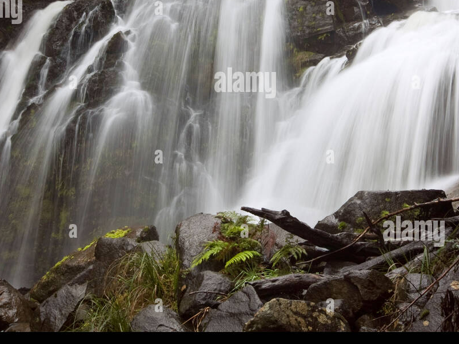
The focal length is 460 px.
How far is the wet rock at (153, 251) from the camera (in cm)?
524.2
